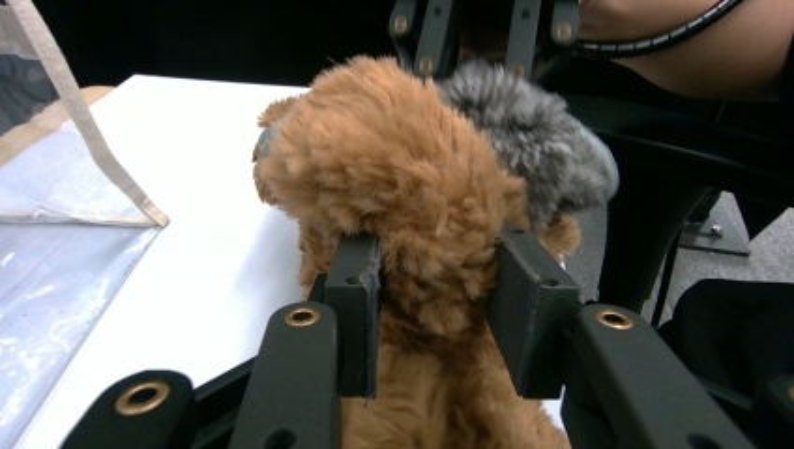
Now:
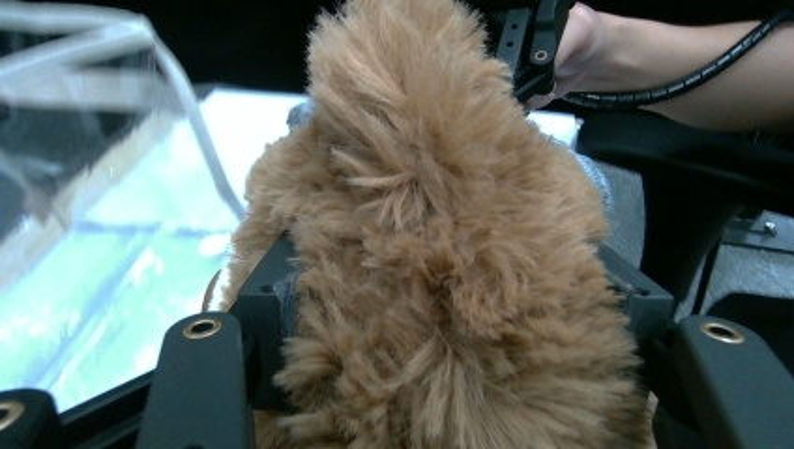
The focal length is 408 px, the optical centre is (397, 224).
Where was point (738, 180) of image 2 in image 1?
[702, 158]
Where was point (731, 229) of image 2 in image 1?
[683, 231]
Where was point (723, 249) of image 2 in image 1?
[678, 250]
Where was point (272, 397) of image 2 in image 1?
on the gripper
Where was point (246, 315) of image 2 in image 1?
on the gripper
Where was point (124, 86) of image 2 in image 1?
out of view
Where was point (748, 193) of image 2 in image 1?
[712, 172]
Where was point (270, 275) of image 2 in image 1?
on the gripper
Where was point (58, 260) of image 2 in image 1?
out of view
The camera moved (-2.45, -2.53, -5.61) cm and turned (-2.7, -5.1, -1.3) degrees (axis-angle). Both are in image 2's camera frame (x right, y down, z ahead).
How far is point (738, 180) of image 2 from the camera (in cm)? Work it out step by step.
Same point in image 1: (702, 158)
Lens distortion: small
With the camera's turn undone = (702, 158) rotated by (2.7, 5.1, 1.3) degrees = (768, 140)
Disparity in y = 140 - 180 = -40 px
Pixels from centre = 140 - 224 = -84 px
Depth = (focal length * move down - pixels from centre * move ahead) / disparity = (408 * (-2.53) - (-84) * (-5.61)) / (-40) = (-1032.24 - 471.24) / (-40) = -1503.48 / (-40) = 37.6 cm
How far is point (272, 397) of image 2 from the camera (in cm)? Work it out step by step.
Same point in image 1: it moves with the camera, so can't triangulate
Estimated depth: about 7.3 cm
